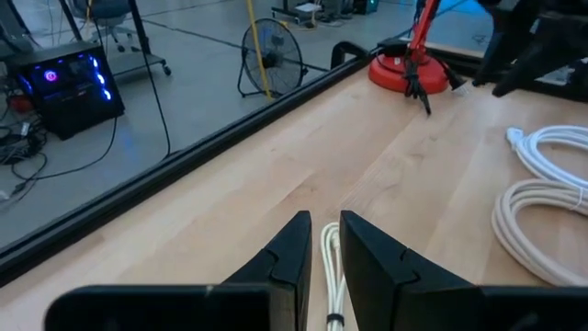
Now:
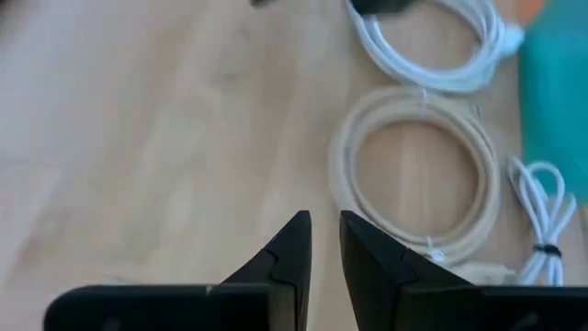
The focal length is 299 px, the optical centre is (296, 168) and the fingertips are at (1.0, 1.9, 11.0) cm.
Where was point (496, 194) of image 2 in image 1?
out of view
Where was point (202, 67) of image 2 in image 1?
[402, 148]
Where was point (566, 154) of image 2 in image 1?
out of view
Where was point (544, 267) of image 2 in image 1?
out of view
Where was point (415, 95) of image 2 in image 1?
[572, 189]
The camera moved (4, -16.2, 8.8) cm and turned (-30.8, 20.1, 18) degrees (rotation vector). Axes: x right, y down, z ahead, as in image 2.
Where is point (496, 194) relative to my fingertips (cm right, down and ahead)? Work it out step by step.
Match in image 1: out of view, so can't triangulate
Depth by eye ≈ 21.8 cm
Right of the camera ≈ 14.8 cm
Down from the camera ≈ 1.9 cm
From the fingertips = (right, down, depth) − fingertips = (14.8, 1.9, 21.8) − (1.0, 1.9, 11.0) = (13.8, 0.0, 10.8) cm
Between the fingers? no
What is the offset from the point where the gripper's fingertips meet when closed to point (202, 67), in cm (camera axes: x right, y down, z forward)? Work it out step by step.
Match in image 1: (402, 148)
Lens distortion: small
Without the rotation = (402, 148) rotated by (30.8, -20.1, -18) degrees = (261, -53)
Parallax in y = -53 − 67 = -120 px
Pixels from centre = -53 − 168 = -221 px
Depth = (focal length × move down − pixels from centre × move ahead) / parallax = (299 × (-16.2) − (-221) × 8.8) / (-120) = (-4843.8 − (-1944.8)) / (-120) = -2899 / (-120) = 24.2 cm
Right of the camera = (x − centre x) × depth / focal length = (202 − 296) × 24.2 / 299 = -7.6 cm
Down from the camera = (y − centre y) × depth / focal length = (67 − 168) × 24.2 / 299 = -8.2 cm
From the fingertips = (right, down, depth) − fingertips = (-7.6, -8.2, 24.2) − (1.0, 1.9, 11.0) = (-8.6, -10.1, 13.2) cm
Between the fingers? no
